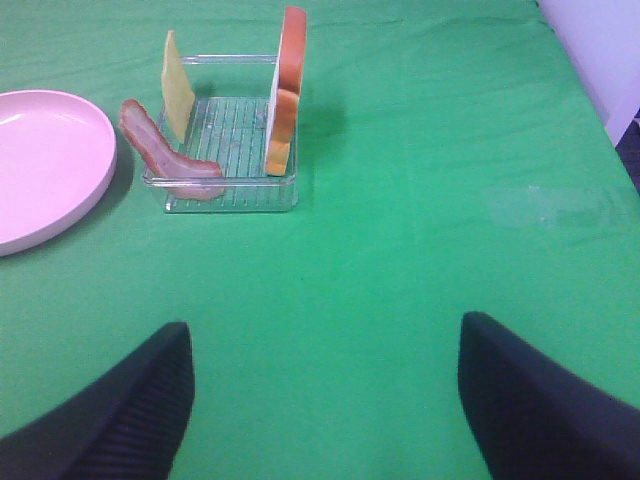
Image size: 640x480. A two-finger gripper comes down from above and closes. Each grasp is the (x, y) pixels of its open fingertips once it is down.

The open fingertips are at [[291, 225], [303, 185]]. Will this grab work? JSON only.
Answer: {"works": false, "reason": "off_balance"}

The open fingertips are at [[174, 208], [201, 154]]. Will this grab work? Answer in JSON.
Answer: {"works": true}

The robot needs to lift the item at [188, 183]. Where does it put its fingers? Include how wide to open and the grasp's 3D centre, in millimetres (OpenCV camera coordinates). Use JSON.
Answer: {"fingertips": [[203, 214], [227, 170]], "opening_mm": 58, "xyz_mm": [-98, -29, 469]}

